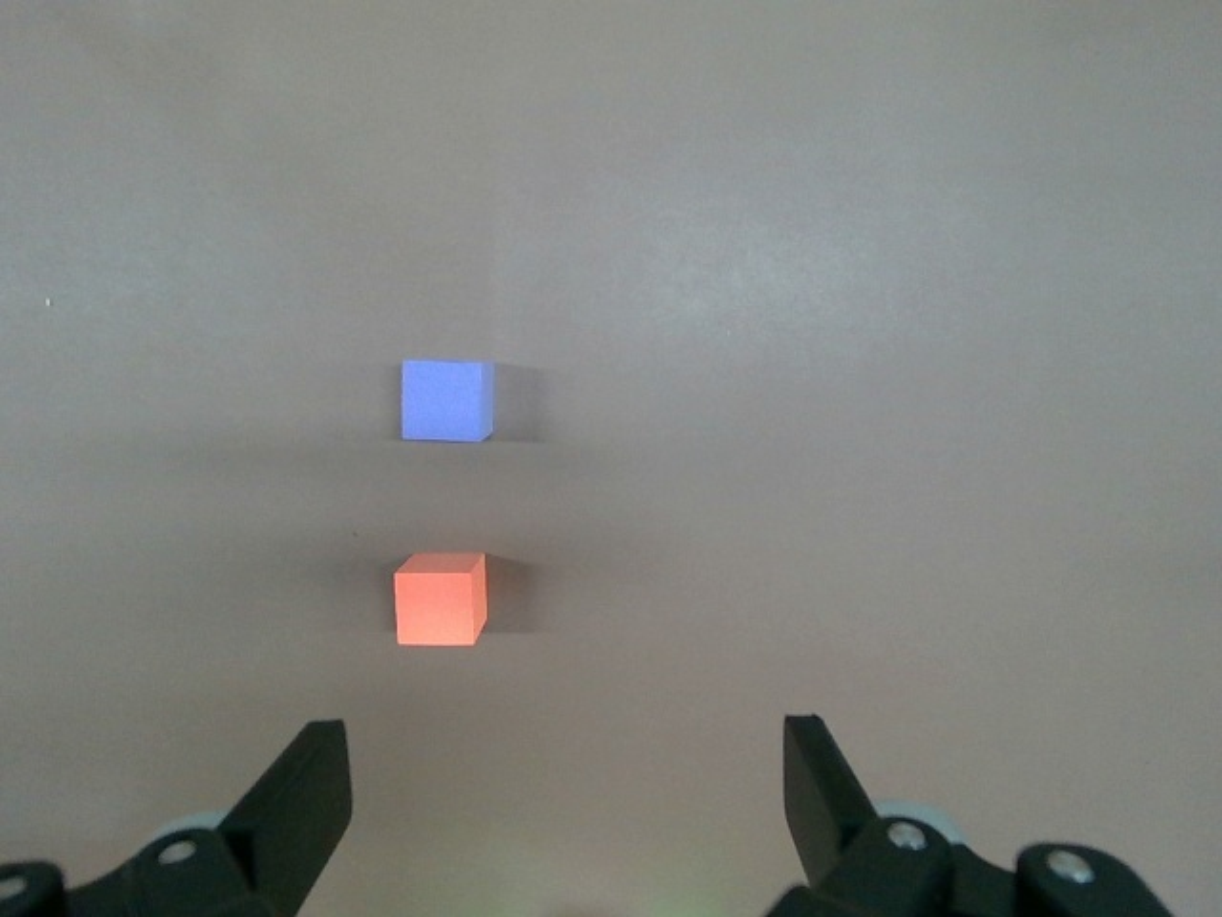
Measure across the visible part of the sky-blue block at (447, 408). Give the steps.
Physical span ≈ 5.9 cm
Opposite edges: (447, 362), (447, 440)
Apparent span = 440 - 362 = 78 px
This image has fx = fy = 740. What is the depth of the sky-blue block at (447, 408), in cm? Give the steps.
Depth = focal length · physical span / apparent span = 740 · 5.9 / 78 = 56.0 cm
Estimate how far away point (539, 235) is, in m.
0.597
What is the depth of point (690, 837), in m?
0.681
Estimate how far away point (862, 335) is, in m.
0.606
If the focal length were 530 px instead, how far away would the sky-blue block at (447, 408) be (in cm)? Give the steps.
Depth = focal length · physical span / apparent span = 530 · 5.9 / 78 = 40.1 cm
